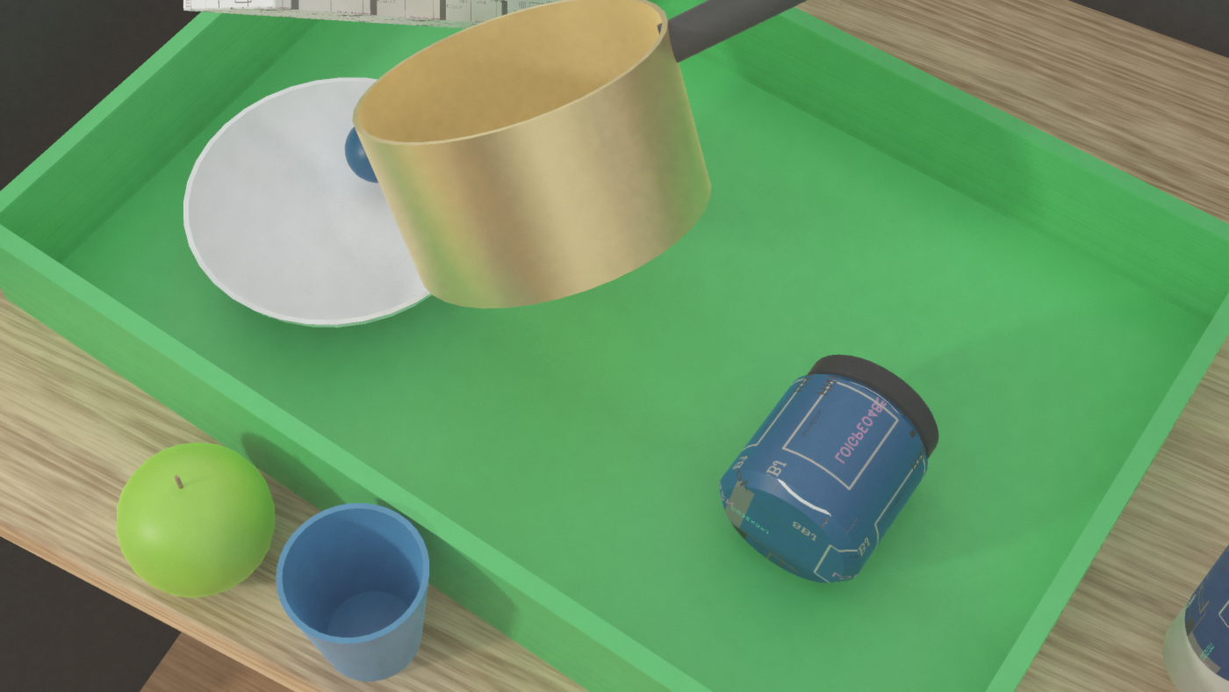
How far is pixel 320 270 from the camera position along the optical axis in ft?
3.262

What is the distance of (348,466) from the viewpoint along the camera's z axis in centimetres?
84.9

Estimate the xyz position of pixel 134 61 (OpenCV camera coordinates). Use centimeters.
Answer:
(-33.6, -20.0, 118.1)

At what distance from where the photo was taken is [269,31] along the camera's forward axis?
3.488 ft

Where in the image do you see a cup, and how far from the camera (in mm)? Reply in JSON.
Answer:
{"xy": [357, 587], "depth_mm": 884}

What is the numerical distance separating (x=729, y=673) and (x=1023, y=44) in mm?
480

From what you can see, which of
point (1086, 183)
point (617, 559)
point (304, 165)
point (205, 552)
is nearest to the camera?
point (205, 552)

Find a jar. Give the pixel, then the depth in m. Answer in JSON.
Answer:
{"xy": [830, 468], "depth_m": 0.835}

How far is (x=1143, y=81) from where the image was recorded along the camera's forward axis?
1.083 meters

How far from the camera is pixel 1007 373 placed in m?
0.963

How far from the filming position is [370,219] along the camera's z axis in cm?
101.5

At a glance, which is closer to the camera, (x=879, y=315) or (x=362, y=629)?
(x=362, y=629)

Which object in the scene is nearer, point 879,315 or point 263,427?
point 263,427

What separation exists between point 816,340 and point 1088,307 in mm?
162

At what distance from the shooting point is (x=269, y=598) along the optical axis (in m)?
0.891

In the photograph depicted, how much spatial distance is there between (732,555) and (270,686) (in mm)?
839

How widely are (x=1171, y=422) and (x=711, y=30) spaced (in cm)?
30.9

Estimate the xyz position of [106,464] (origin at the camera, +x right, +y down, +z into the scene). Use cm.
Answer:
(-28.1, 6.6, 93.3)

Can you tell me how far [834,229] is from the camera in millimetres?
1016
